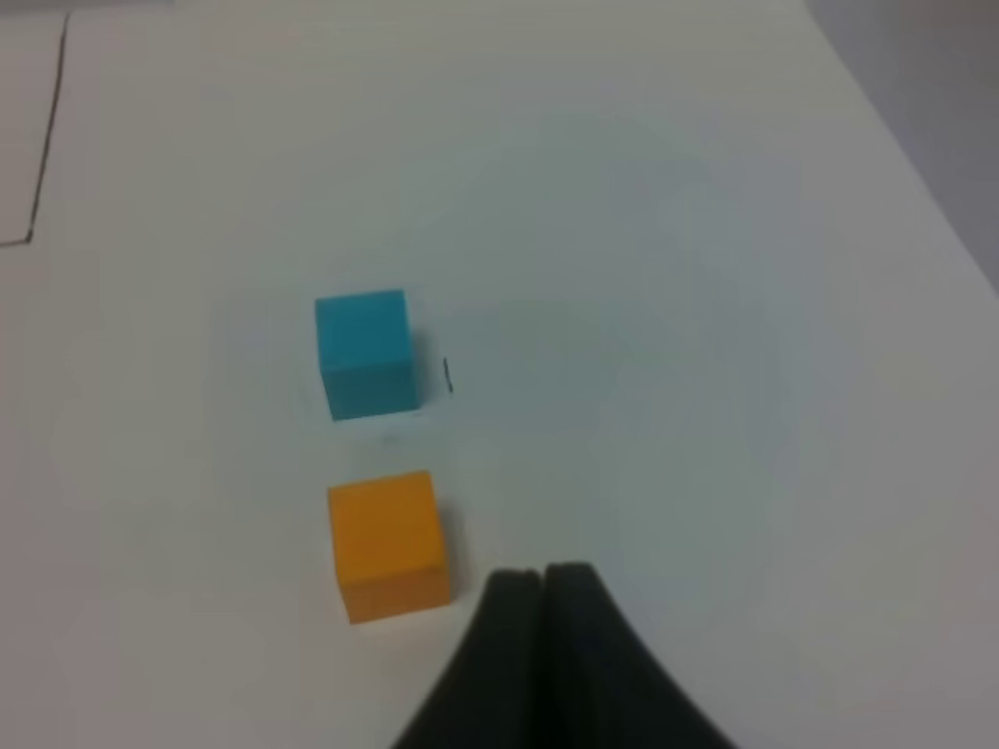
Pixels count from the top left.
Determine the physical width of the orange cube near 391,554. Answer in inches. Number only.
1.6
Give me the width of the blue cube near 362,328, please. Answer in inches. Number only.
1.5
Estimate the distance from the camera to the blue cube near 362,328. Answer in inches. Number only.
16.2
